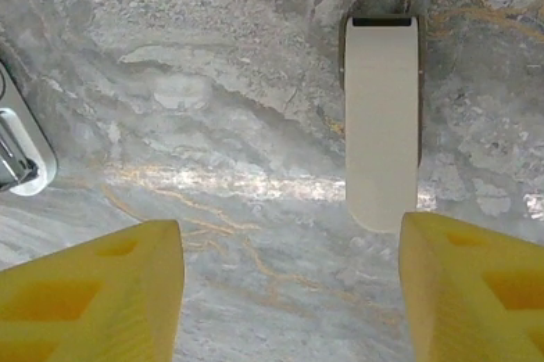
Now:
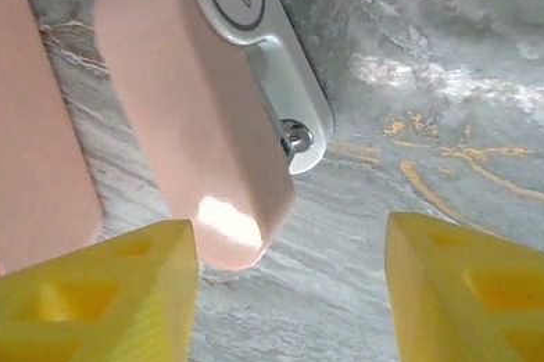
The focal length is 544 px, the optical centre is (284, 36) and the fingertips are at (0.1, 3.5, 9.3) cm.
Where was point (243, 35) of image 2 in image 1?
out of view
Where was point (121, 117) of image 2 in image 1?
out of view
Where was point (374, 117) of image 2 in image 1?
[79, 158]
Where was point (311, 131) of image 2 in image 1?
[38, 167]
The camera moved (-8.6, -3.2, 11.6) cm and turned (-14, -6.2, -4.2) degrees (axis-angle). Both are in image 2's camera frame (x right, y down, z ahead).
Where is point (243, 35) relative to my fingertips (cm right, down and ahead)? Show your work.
Same point in image 1: out of view, so can't triangulate
Estimated depth: about 10.8 cm
Right of the camera = (x - centre x) * depth / focal length = (243 - 284) * 10.8 / 544 = -0.8 cm
Down from the camera = (y - centre y) * depth / focal length = (35 - 36) * 10.8 / 544 = 0.0 cm
Offset = (right, down, depth) - fingertips = (-0.8, 0.0, 10.8) - (0.1, 3.5, 9.3) = (-0.9, -3.5, 1.5) cm
Would closing now pinch that exact spot? no
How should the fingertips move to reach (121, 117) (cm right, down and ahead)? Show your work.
Same point in image 1: out of view, so can't triangulate
Estimated depth: about 16.2 cm
Right of the camera = (x - centre x) * depth / focal length = (121 - 284) * 16.2 / 544 = -4.9 cm
Down from the camera = (y - centre y) * depth / focal length = (117 - 36) * 16.2 / 544 = 2.4 cm
Offset = (right, down, depth) - fingertips = (-4.9, 2.4, 16.2) - (0.1, 3.5, 9.3) = (-5.0, -1.1, 6.9) cm
Would closing now pinch that exact spot? no
